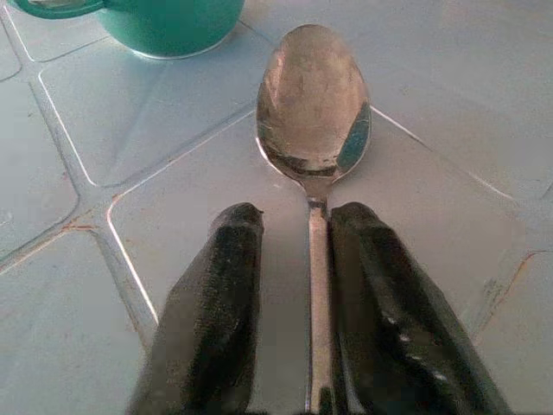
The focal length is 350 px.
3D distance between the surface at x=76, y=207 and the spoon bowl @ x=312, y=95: 91 millimetres
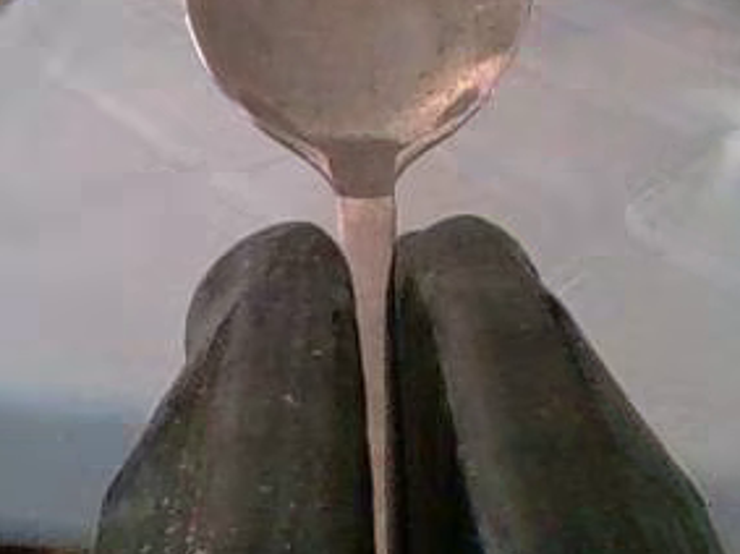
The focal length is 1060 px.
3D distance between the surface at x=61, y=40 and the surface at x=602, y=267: 238 millimetres
